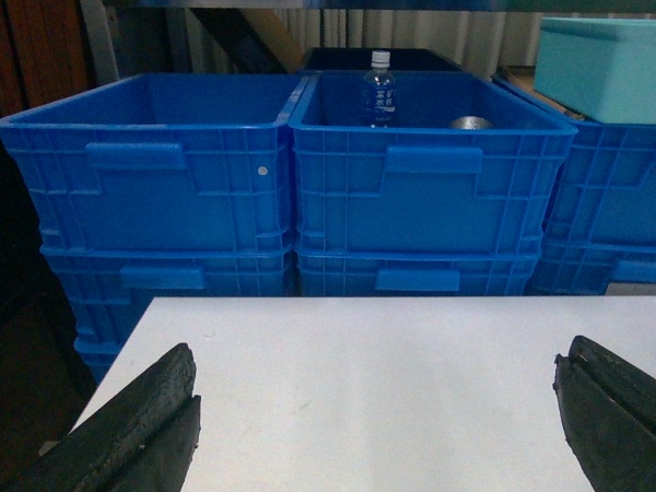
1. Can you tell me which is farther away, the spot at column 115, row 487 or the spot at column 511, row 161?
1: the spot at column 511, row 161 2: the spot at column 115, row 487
1
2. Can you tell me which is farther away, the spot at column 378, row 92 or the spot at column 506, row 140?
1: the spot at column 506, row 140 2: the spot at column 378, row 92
2
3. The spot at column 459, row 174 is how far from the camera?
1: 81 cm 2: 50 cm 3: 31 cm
2
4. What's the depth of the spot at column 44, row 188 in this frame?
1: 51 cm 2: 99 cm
1
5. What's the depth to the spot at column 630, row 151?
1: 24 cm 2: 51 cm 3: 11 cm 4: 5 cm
2
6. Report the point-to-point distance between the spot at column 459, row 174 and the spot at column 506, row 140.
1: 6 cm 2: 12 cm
1
